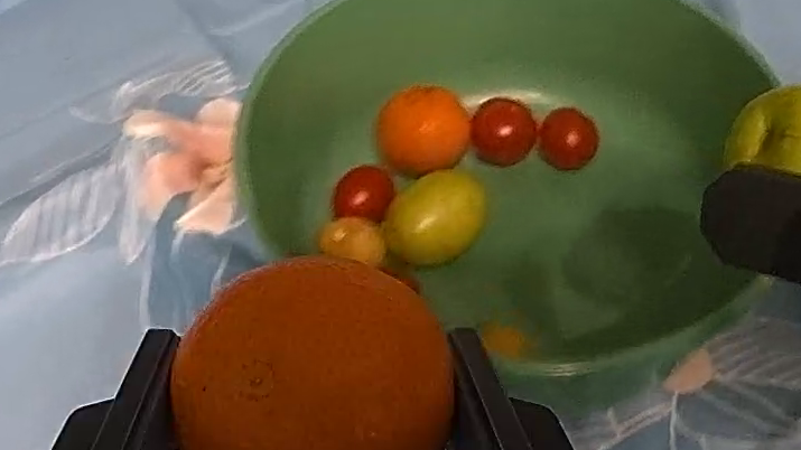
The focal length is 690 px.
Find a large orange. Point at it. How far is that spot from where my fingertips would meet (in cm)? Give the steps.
Where the fingertips would meet: at (316, 348), depth ≈ 13.1 cm
Large orange: at (310, 383), depth ≈ 9.1 cm
Ahead = object depth − fingertip depth = 9.1 − 13.1 = -4.0 cm
Right of the fingertips ≈ -0.1 cm
Down from the fingertips ≈ -0.5 cm
Total distance = √(ahead² + right² + down²) = √((-4.0)² + (-0.1)² + (-0.5)²) = 4.0 cm
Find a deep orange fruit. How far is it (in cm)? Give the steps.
Pixel: (422, 125)
Opposite edges: (375, 130), (469, 130)
Size in the image = 469 − 375 = 94 px
Actual size ≈ 4.2 cm
Depth = focal length × actual size / size in the image = 690 × 4.2 / 94 = 30.8 cm
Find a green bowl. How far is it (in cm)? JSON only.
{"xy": [597, 262], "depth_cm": 26.9}
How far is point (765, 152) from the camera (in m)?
0.109
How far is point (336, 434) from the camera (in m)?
0.088
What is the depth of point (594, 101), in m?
0.312
